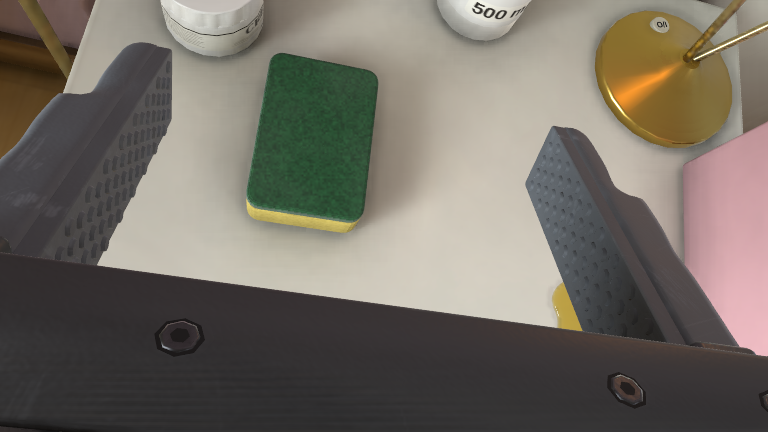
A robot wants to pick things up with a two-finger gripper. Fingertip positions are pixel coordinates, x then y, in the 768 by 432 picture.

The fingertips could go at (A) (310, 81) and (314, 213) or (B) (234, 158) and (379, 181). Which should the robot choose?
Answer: B

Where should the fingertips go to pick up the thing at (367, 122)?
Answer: [[238, 137], [382, 162]]

